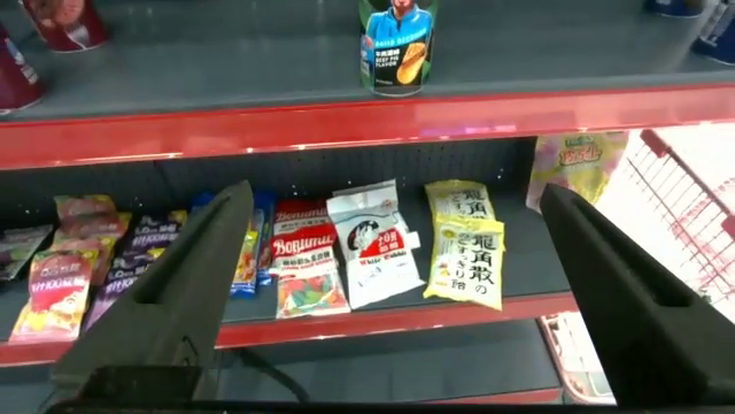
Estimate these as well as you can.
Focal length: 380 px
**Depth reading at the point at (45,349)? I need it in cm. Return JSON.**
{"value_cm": 63.0}

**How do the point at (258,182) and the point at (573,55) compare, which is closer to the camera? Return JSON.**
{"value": "point at (573,55)"}

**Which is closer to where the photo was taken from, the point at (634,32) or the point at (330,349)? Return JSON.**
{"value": "point at (634,32)"}

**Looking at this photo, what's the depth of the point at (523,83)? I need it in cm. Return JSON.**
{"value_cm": 35.0}

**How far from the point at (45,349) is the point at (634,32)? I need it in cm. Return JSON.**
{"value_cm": 97.2}

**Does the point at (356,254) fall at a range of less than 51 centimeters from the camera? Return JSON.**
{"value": false}

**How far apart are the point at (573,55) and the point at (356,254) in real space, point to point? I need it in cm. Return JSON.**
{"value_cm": 44.4}

